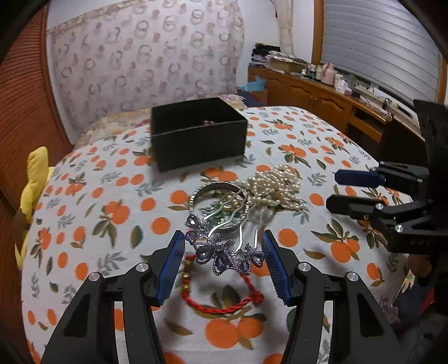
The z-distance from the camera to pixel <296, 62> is 1.299 metres.
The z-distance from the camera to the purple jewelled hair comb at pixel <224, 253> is 0.107 metres.
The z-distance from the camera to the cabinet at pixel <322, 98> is 1.152 metres.
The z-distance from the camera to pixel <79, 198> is 0.189 metres.
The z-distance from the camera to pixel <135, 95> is 1.599 metres.
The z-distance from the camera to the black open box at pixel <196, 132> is 0.201 metres.
